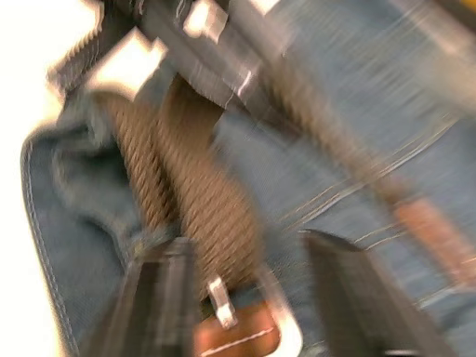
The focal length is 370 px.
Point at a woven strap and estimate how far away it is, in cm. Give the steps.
Position in the image: (178, 183)
Endpoints: (161, 108), (230, 289)
Apparent span = √((230 - 161)² + (289 - 108)²) = 194 px
Physical span ≈ 7.7 cm
Depth = focal length × physical span / apparent span = 370 × 7.7 / 194 = 14.7 cm
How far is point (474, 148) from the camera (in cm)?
24.5
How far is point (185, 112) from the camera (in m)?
0.149
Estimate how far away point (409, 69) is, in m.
0.277
